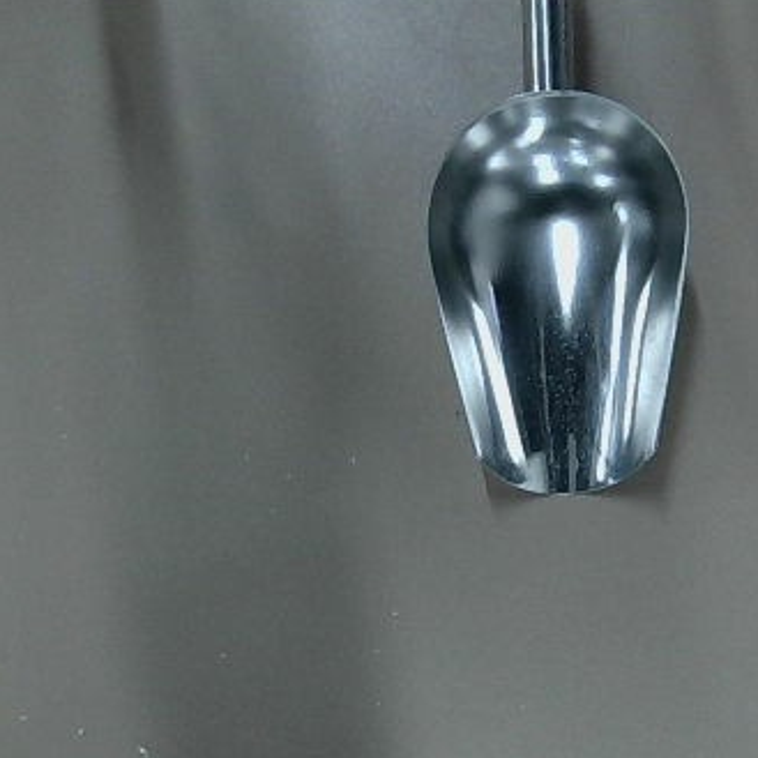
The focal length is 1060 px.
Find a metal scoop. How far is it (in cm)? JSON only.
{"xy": [556, 199], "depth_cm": 39.5}
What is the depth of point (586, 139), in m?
0.390
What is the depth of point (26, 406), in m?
0.442
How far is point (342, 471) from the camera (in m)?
0.429
